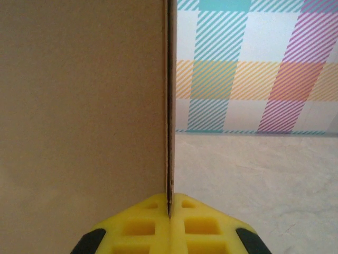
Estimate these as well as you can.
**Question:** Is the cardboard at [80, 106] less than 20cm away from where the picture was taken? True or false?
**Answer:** true

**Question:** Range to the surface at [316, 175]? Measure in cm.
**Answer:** 40.0

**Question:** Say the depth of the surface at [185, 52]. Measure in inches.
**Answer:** 15.7

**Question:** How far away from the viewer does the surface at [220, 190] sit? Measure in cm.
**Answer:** 37.0

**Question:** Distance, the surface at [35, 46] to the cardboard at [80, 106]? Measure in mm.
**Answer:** 38

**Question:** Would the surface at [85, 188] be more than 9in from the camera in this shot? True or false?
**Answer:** false

